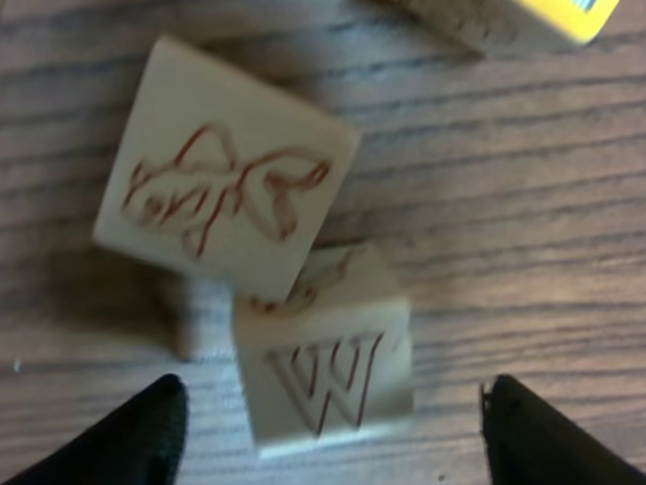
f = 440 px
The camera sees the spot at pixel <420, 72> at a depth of 91 millimeters.
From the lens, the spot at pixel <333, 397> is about 79 millimeters away.
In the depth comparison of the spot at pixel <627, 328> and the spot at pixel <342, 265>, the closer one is the spot at pixel <342, 265>.
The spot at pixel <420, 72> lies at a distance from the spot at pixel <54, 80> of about 71 millimeters.
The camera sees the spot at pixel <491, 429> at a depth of 90 millimeters.
